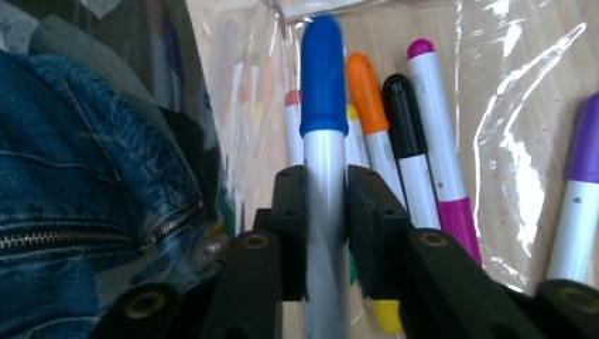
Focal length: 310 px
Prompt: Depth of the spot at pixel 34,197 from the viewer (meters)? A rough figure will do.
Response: 0.17 meters

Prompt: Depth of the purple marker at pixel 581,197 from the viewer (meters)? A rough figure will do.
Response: 0.16 meters

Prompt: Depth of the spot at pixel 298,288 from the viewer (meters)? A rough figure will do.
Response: 0.08 meters

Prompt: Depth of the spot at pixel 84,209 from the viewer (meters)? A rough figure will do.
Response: 0.19 meters

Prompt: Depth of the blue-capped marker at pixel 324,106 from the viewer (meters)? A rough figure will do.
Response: 0.11 meters

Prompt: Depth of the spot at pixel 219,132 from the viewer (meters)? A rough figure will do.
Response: 0.20 meters

